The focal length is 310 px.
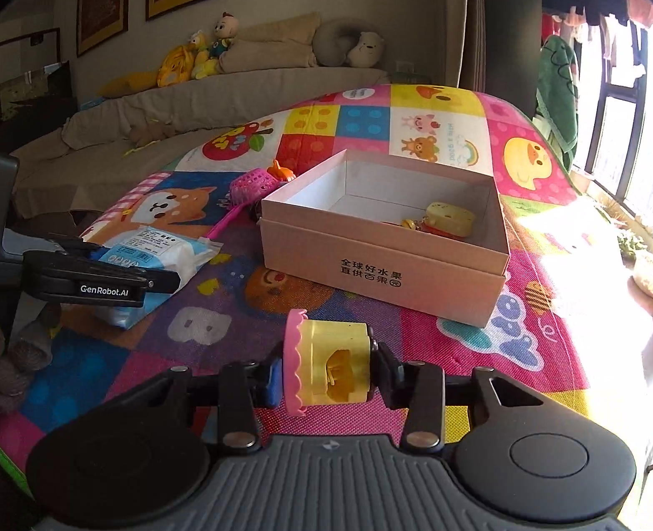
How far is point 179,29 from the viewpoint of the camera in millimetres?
1277

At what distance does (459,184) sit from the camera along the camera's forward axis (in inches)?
13.89

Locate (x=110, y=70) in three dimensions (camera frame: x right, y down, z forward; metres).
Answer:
(-1.543, -1.403, 1.475)

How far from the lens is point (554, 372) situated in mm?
180

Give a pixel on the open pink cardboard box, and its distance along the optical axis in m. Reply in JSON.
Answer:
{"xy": [381, 259], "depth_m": 0.228}

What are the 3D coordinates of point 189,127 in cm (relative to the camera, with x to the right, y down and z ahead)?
(-69.3, -70.0, 135.9)

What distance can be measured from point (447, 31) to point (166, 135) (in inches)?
52.26

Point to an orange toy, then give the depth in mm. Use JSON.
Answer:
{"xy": [281, 170], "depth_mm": 416}

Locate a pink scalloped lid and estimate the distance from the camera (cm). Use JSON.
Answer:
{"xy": [294, 364], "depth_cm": 10.9}

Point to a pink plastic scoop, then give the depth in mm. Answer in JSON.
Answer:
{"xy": [252, 186], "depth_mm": 371}

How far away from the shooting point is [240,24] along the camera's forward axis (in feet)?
3.973

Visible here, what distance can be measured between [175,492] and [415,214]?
0.381 m

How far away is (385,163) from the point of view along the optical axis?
0.382 m

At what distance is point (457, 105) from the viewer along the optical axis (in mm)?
549

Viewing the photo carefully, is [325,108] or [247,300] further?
[325,108]

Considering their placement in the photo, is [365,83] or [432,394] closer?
[432,394]

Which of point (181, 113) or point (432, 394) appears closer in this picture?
point (432, 394)

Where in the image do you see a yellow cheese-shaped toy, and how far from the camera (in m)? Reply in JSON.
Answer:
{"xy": [450, 219], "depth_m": 0.317}

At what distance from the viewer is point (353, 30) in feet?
3.595

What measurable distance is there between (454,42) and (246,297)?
36.25 inches

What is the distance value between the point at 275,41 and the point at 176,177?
1073 mm

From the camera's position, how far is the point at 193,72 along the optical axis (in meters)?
1.284
